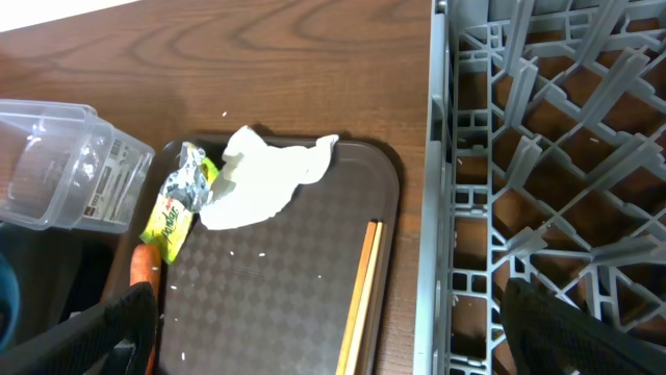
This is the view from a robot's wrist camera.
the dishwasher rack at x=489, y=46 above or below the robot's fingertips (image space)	above
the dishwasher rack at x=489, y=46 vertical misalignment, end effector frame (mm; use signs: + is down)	-60
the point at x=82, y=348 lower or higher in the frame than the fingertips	lower
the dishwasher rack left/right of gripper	right
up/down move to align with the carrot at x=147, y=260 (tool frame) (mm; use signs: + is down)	147
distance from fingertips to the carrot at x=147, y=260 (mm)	323
